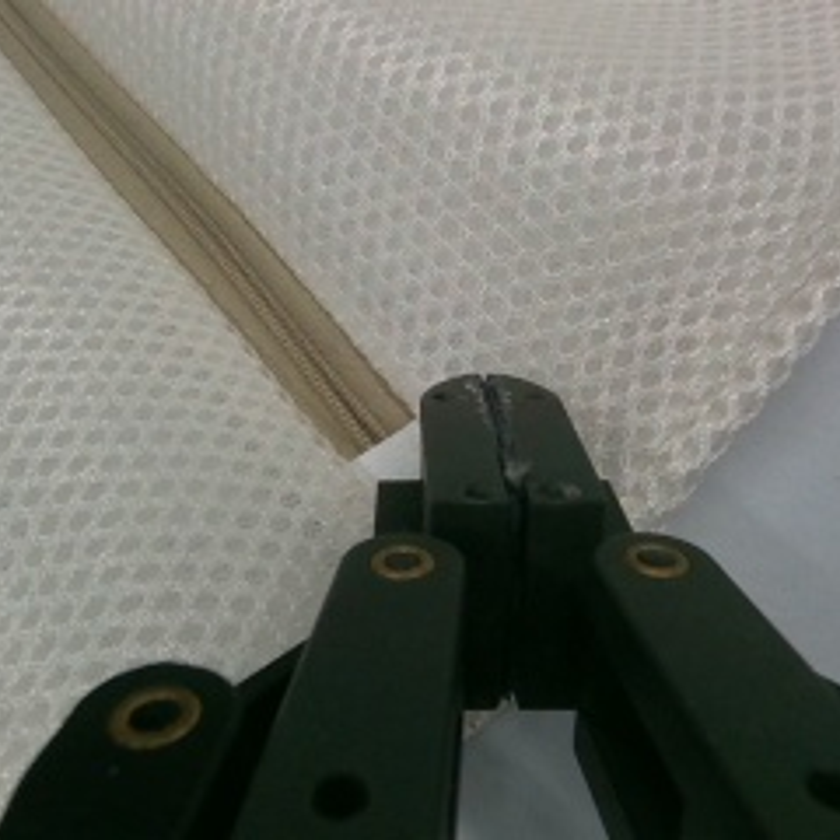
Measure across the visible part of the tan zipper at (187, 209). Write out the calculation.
Physical size ≈ 1.3 cm
Edges: (159, 234), (215, 186)
Apparent size = √((215 - 159)² + (234 - 186)²) = 74 px
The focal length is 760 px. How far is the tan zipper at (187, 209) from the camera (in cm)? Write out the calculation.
Depth = focal length × physical size / apparent size = 760 × 1.3 / 74 = 13.4 cm
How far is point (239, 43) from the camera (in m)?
0.13
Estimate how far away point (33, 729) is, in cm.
8.3
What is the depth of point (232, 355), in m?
0.11
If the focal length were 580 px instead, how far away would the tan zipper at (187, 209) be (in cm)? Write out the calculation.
Depth = focal length × physical size / apparent size = 580 × 1.3 / 74 = 10.2 cm
